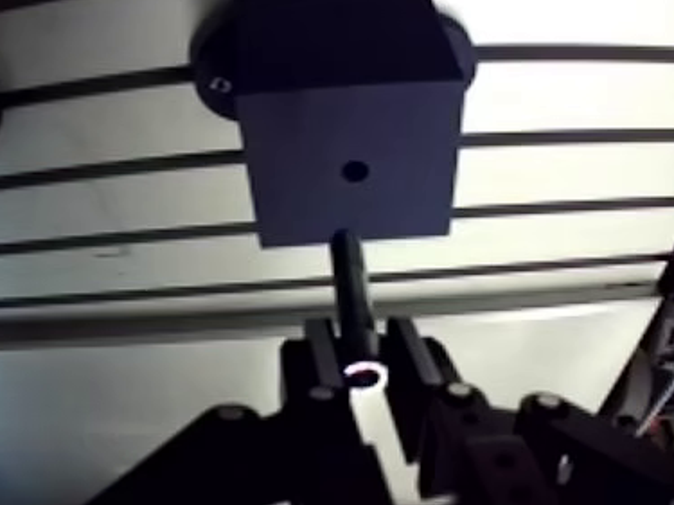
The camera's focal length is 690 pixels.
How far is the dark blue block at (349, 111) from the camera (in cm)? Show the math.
True size ≈ 7.4 cm
Edges: (236, 120), (462, 104)
Size in pixels = √((462 - 236)² + (120 - 104)²) = 227 px
Depth = focal length · true size / size in pixels = 690 · 7.4 / 227 = 22.5 cm
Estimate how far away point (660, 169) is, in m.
0.316
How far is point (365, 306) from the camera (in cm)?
17.9
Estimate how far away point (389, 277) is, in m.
0.397
